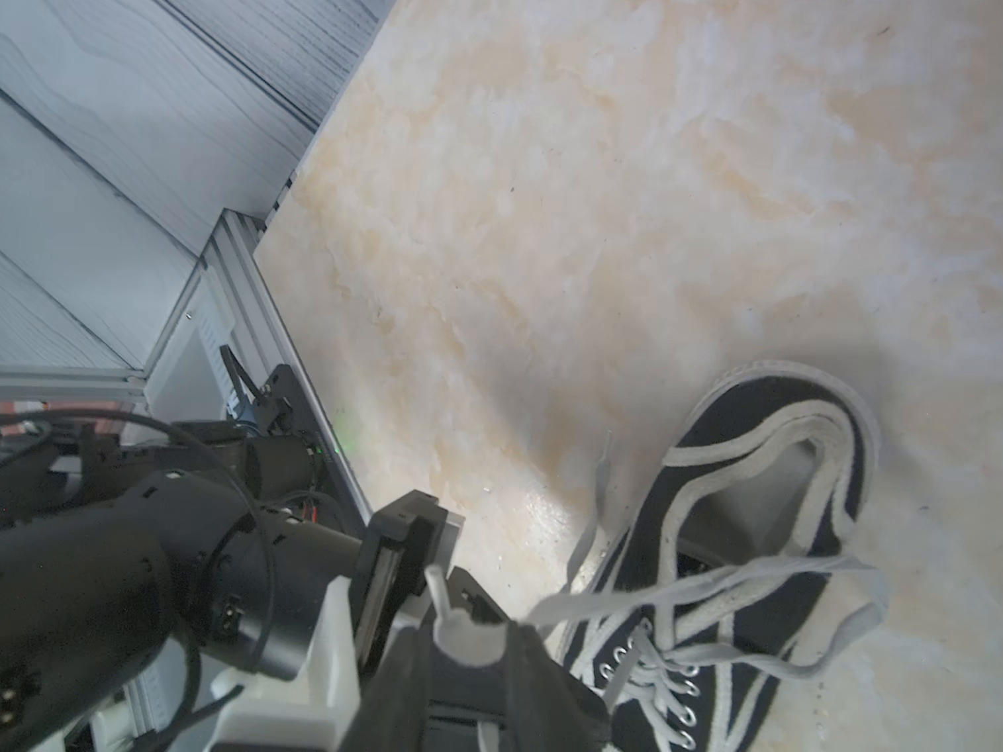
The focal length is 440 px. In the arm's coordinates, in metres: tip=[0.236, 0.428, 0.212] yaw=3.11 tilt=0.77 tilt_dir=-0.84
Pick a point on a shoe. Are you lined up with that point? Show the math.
Shoe: pixel (690, 612)
Going straight down, the gripper lands at: (470, 633)
Gap right in the picture ≈ 0.025 m
Gap up in the picture ≈ -0.032 m, after correcting for the viewing angle (in raw pixels, the point is above the landing spot)
Picture right, in the arm's axes = (cos(yaw), sin(yaw)) = (cos(3.11), sin(3.11)) = (-1.000, 0.032)
Picture up, in the arm's axes = (-sin(yaw), cos(yaw)) = (-0.032, -1.000)
Move = gap right * picture right + gap up * picture up = 0.025 * (-1.000, 0.032) + (-0.032) * (-0.032, -1.000) = (-0.024, 0.033) m
Goal = tip + move = (0.236, 0.428) + (-0.024, 0.033) = (0.212, 0.461) m
Length of the move = sqrt((-0.024)^2 + 0.033^2) = 0.041 m
Lined up (within 0.02 m)? 0.041 >= 0.02, so no
